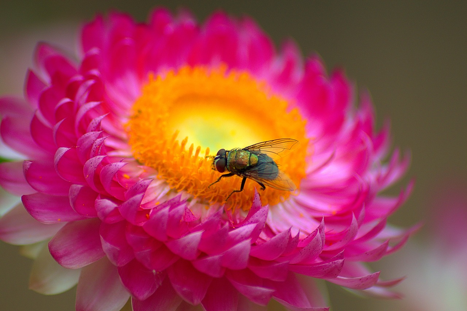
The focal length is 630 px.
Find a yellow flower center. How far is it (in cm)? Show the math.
Pixel: (210, 128)
Edge pixels: (132, 114), (306, 152)
Apparent size = sqrt((306 - 132)^2 + (152 - 114)^2) = 178 px
Physical size: about 2.1 cm
Depth = focal length * physical size / apparent size = 630 * 2.1 / 178 = 7.4 cm
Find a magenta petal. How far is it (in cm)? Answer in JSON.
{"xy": [50, 208], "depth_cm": 5.9}
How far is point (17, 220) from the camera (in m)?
0.061
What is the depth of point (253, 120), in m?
0.080
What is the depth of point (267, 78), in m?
0.085
